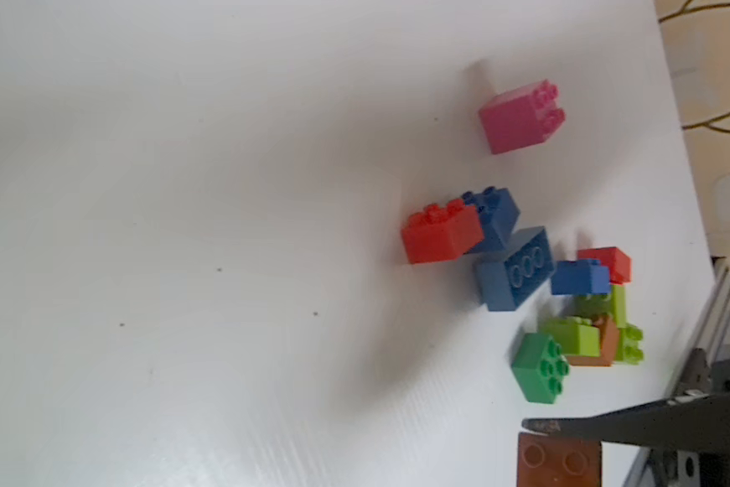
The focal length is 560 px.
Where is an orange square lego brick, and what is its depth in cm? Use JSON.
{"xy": [557, 475], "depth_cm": 23.1}
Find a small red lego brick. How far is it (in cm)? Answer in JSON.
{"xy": [440, 230], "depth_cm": 29.4}
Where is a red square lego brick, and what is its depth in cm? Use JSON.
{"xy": [608, 255], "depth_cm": 44.2}
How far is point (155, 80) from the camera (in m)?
0.219
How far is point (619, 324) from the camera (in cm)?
43.0
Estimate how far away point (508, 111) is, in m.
0.366
